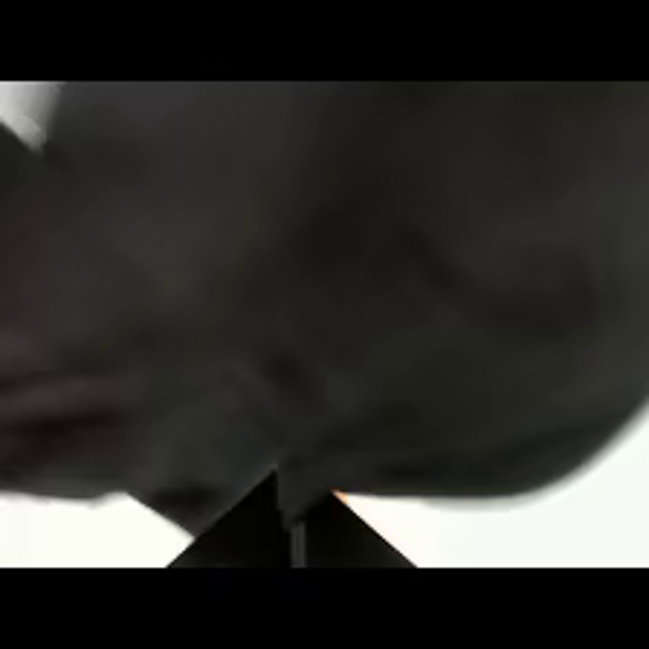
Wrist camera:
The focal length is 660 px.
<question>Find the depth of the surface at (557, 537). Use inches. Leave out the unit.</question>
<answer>7.6</answer>
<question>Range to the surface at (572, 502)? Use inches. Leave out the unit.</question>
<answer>7.3</answer>
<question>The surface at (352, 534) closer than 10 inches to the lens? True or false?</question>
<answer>true</answer>
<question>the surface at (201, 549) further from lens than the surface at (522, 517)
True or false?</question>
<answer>false</answer>
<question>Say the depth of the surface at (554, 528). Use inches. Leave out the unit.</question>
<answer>7.6</answer>
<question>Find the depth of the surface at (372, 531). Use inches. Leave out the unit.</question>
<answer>5.9</answer>
